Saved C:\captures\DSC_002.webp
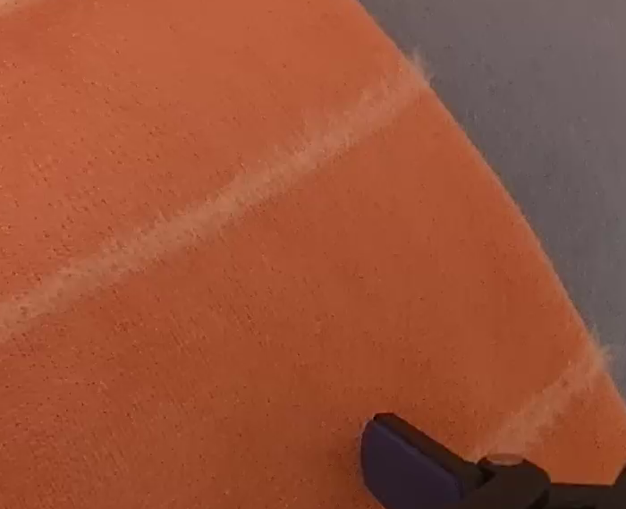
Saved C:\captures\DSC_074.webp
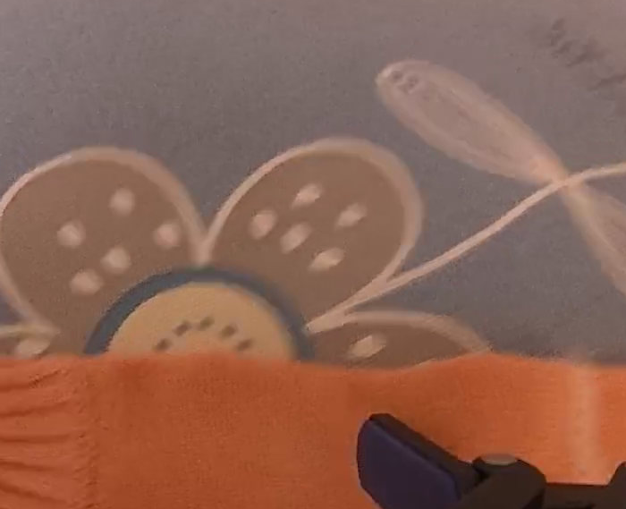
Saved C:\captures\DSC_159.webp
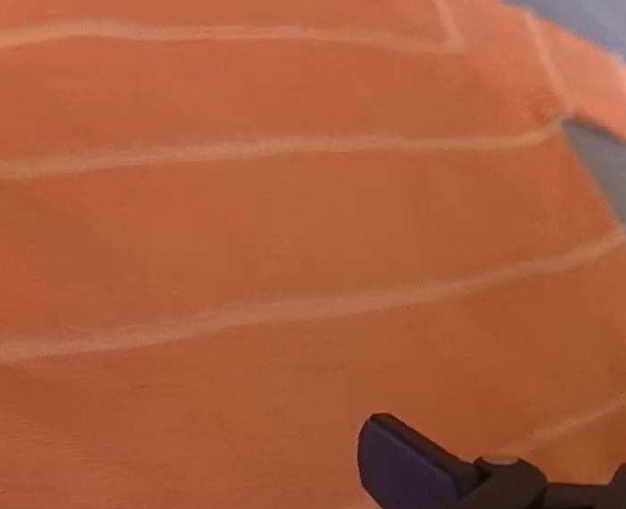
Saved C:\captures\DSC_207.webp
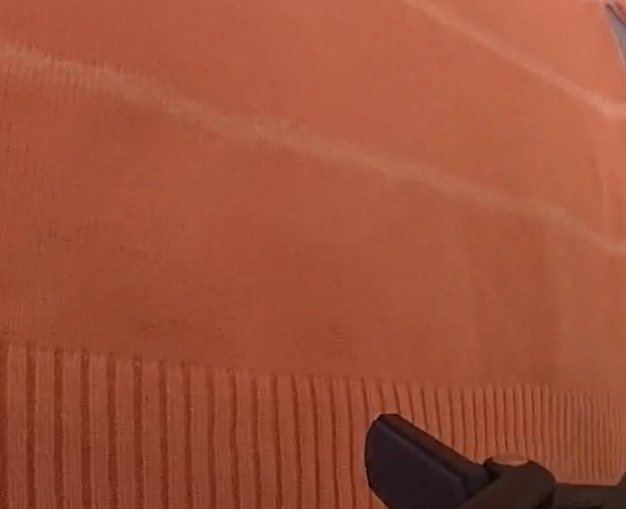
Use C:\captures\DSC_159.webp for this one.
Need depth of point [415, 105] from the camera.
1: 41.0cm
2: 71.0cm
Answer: 1: 41.0cm
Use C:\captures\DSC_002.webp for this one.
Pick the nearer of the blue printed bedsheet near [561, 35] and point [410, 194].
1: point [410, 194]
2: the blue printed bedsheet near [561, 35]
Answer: 1: point [410, 194]
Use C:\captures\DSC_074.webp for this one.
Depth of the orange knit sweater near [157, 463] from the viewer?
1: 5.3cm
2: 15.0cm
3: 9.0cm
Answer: 2: 15.0cm
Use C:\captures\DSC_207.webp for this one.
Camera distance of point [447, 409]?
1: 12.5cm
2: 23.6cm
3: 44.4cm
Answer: 2: 23.6cm
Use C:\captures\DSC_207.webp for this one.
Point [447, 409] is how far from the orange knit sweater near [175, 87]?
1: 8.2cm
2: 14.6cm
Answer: 2: 14.6cm
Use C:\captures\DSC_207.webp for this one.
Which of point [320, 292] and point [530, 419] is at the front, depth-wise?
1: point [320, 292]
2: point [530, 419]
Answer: 1: point [320, 292]
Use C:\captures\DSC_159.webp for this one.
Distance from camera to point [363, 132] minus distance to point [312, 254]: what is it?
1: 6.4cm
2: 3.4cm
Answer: 1: 6.4cm
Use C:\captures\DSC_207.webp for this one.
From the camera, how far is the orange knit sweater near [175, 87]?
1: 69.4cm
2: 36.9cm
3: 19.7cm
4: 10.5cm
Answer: 3: 19.7cm
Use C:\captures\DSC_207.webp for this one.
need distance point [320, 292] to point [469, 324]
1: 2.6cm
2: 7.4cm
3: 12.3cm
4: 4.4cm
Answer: 2: 7.4cm
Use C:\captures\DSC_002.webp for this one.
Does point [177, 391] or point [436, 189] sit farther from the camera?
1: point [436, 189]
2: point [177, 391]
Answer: 1: point [436, 189]
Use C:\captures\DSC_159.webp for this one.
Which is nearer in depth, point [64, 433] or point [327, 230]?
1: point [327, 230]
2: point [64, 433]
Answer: 2: point [64, 433]
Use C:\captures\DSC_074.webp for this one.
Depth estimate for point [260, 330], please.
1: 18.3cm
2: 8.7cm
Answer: 1: 18.3cm
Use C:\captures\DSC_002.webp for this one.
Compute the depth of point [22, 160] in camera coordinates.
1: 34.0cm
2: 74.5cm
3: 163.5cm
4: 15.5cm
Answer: 4: 15.5cm
